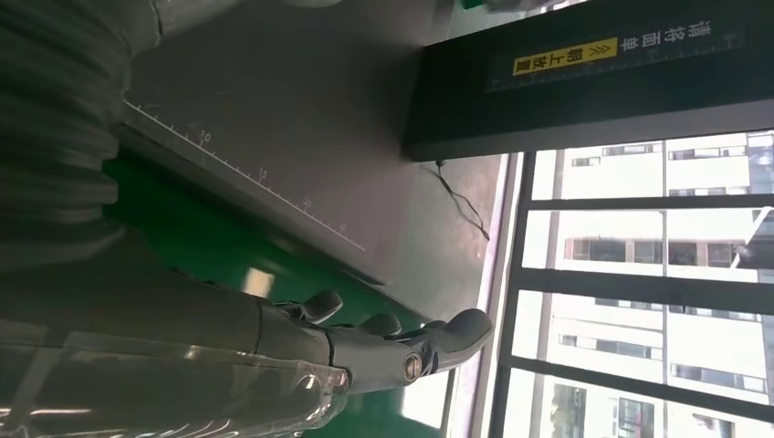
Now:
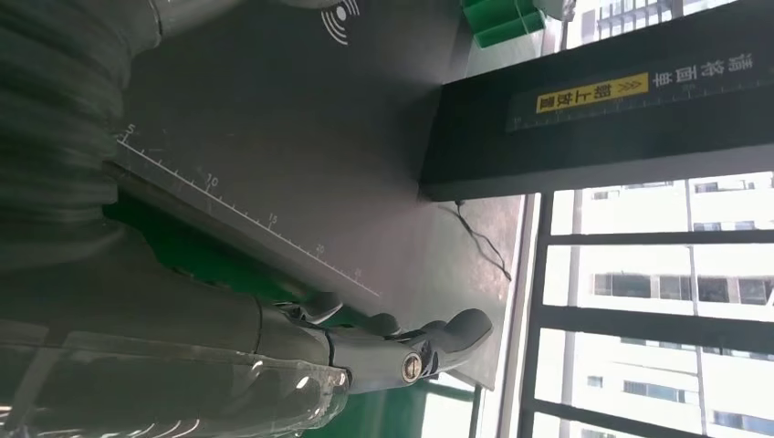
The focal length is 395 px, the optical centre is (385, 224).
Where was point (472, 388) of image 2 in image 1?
hidden
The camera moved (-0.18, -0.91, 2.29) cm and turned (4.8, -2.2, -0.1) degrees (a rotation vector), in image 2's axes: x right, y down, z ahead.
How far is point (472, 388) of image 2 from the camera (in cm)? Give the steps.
Match in image 1: hidden, so can't triangulate
Depth by eye ≈ 62.9 cm
